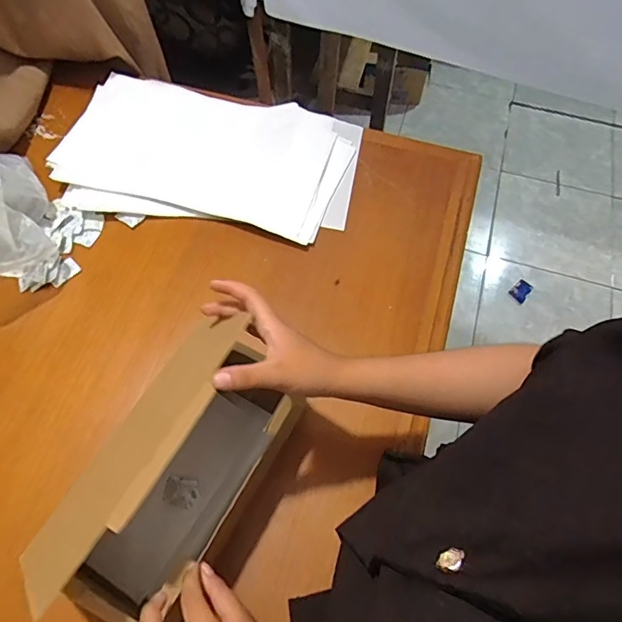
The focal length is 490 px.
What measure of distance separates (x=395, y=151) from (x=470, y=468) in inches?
23.99

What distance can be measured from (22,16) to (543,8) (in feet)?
2.678

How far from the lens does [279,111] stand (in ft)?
2.702

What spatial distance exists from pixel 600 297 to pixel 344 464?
1.214m

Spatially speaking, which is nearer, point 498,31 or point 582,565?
point 582,565

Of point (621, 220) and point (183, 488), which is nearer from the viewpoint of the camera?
point (183, 488)

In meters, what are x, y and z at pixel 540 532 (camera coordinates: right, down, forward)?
(0.109, 0.105, 0.235)

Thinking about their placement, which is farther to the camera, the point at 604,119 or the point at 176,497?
the point at 604,119

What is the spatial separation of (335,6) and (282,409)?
0.993 meters

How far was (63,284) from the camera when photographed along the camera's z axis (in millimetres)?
677

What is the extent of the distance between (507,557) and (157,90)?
0.848 meters

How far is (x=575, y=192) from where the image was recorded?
166.5 centimetres

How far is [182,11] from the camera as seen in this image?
1.649 metres

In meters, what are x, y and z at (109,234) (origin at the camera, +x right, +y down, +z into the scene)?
(-0.291, -0.111, 0.712)

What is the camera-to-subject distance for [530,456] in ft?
0.859

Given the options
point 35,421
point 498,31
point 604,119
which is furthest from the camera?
point 604,119

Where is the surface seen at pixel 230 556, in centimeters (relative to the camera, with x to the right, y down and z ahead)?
(-9.3, 28.5, 57.5)

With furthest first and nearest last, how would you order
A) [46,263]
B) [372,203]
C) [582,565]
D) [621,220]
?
[621,220] > [372,203] > [46,263] > [582,565]

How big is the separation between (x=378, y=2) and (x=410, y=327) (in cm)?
76.6

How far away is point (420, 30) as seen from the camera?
3.366ft

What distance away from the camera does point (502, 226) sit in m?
1.624

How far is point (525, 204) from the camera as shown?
1658 millimetres

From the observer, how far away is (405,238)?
71.6cm
